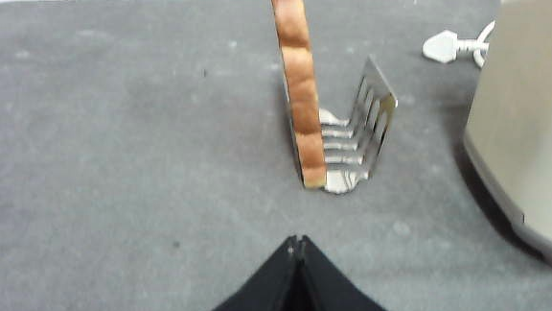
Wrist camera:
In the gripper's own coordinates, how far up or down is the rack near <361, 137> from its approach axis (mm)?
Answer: In the gripper's own frame, the vertical correction needed to align with the rack near <361, 137> is 37 mm down.
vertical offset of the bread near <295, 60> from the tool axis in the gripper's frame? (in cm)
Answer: The up/down move of the end effector in its own frame that lines it up with the bread near <295, 60> is 3.8 cm up.
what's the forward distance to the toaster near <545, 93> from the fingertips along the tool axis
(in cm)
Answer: I'd say 10.9 cm.
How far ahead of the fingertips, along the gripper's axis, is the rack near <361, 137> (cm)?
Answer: Something like 23.4 cm.
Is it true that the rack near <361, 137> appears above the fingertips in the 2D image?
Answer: Yes.
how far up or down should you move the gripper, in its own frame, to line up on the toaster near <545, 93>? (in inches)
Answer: In the end effector's frame, the vertical correction needed to align with the toaster near <545, 93> is 1.0 in up.
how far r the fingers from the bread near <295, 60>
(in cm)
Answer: Estimated at 14.9 cm.
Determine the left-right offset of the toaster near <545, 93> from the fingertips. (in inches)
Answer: For the toaster near <545, 93>: 5.1 in to the right.
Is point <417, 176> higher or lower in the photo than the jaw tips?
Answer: In the photo, point <417, 176> appears higher than the jaw tips.
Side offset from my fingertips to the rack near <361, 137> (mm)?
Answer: About 54 mm to the right, I think.
